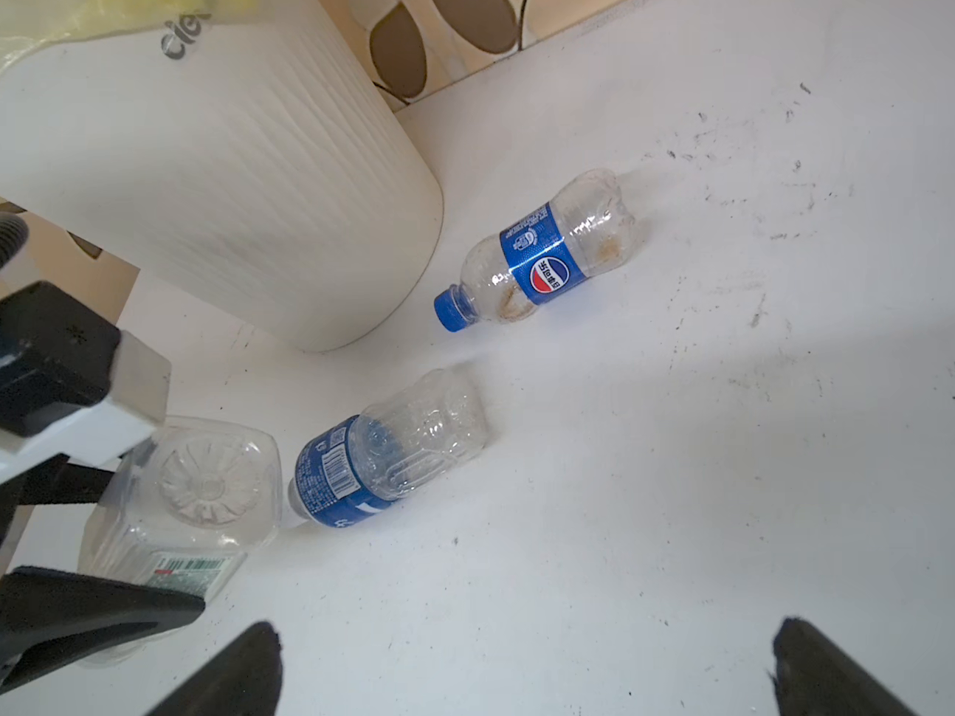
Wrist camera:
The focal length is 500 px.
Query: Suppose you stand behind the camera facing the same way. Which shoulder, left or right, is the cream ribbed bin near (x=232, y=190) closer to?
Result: left
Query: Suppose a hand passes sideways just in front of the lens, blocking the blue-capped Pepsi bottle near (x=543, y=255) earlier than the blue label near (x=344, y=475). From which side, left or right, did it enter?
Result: right
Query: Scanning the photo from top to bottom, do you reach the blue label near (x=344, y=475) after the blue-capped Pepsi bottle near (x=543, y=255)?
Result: yes
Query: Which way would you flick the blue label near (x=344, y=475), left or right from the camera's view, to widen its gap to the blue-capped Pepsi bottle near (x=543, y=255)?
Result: left
